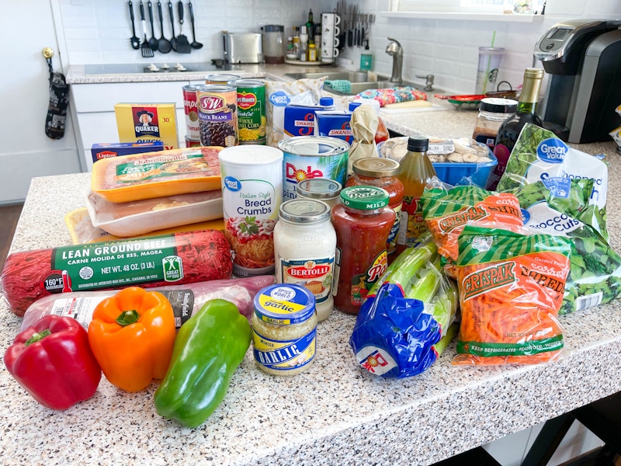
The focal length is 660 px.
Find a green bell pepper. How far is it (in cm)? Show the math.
Location: (202, 363)
Edges: (176, 419), (232, 304)
Size in pixels = sqrt((232 - 176)^2 + (419 - 304)^2) = 128 px
Actual size: about 13.6 cm
Distance from the camera = focal length * actual size / size in pixels = 660 * 13.6 / 128 = 70.1 cm
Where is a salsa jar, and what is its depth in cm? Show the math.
Location: (359, 243)
Edges: (348, 313), (367, 186)
Size in pixels = sqrt((367 - 348)^2 + (313 - 186)^2) = 128 px
Actual size: about 16.0 cm
Distance from the camera = focal length * actual size / size in pixels = 660 * 16.0 / 128 = 82.5 cm
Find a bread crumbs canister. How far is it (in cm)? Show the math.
Location: (251, 204)
Edges: (251, 145), (252, 274)
Size in pixels = sqrt((252 - 251)^2 + (274 - 145)^2) = 129 px
Actual size: about 16.9 cm
Distance from the camera = focal length * actual size / size in pixels = 660 * 16.9 / 129 = 86.5 cm
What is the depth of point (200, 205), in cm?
98.2
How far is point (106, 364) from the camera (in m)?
0.716
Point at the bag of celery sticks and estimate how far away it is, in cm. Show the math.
Location: (407, 315)
Edges: (382, 376), (435, 245)
Size in pixels = sqrt((435 - 382)^2 + (376 - 245)^2) = 141 px
Actual size: about 15.9 cm
Distance from the camera = focal length * actual size / size in pixels = 660 * 15.9 / 141 = 74.4 cm
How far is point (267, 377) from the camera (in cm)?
76.5
